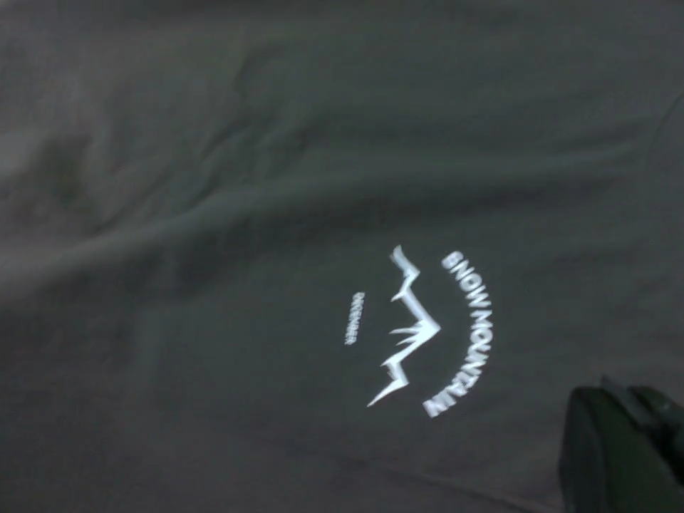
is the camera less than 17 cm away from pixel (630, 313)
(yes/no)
No.
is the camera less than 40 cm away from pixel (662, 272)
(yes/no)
Yes.
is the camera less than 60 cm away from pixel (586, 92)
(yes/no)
Yes.
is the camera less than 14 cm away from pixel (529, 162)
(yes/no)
No.
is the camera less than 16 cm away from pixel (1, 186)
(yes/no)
No.
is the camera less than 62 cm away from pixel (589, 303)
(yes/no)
Yes.
